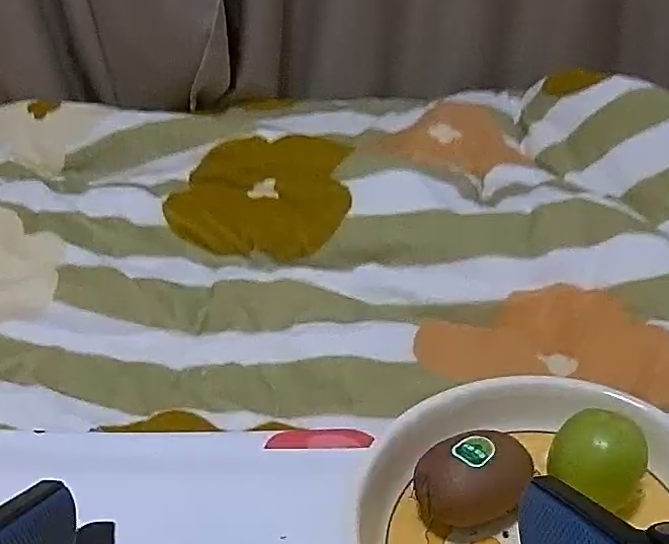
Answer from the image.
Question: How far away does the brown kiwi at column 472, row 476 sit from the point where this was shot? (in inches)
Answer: ~13.5 in

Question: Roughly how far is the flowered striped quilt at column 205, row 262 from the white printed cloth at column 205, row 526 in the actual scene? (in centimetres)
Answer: ~57.1 cm

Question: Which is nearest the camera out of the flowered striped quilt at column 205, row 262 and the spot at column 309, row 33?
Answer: the flowered striped quilt at column 205, row 262

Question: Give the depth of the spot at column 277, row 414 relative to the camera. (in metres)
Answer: ~0.705 m

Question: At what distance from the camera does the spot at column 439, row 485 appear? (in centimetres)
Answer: ~34.4 cm

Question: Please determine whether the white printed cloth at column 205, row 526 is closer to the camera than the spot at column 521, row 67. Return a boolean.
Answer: true

